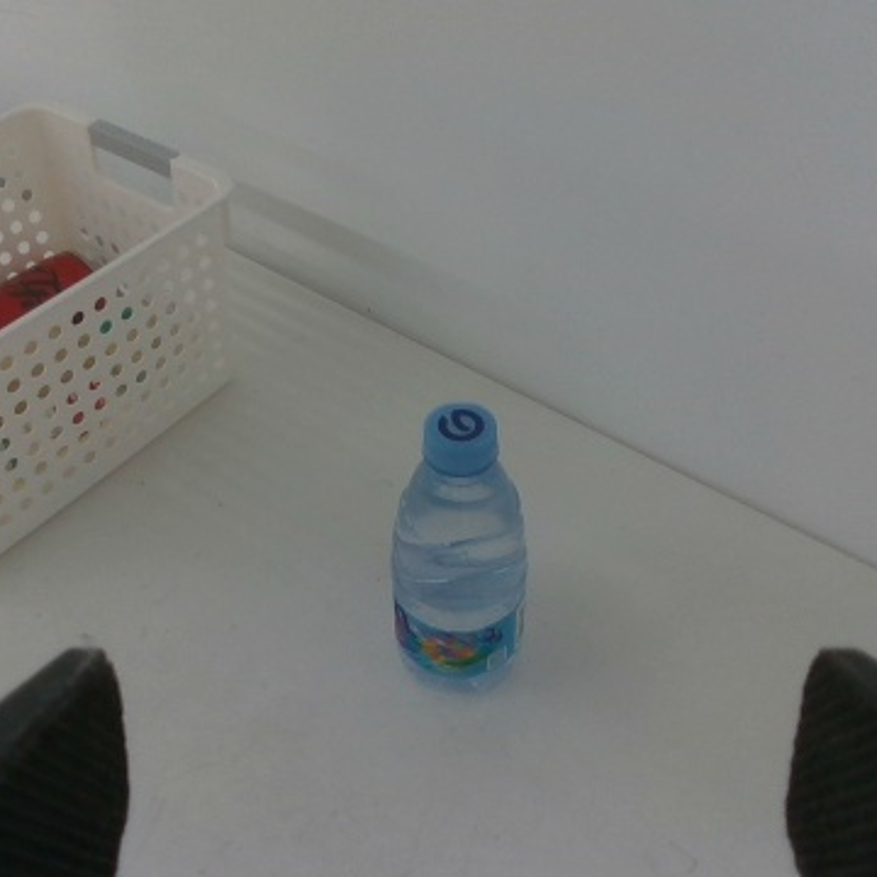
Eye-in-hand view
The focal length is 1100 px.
### How much farther forward along the approach axis is the bottle near 461,568 than the fingertips? A rough figure will do.
~0.33 m.

### Could you work out how far sideways the hand has to go to line up with the bottle near 461,568? A rough figure will do.
Right by 0.02 m.

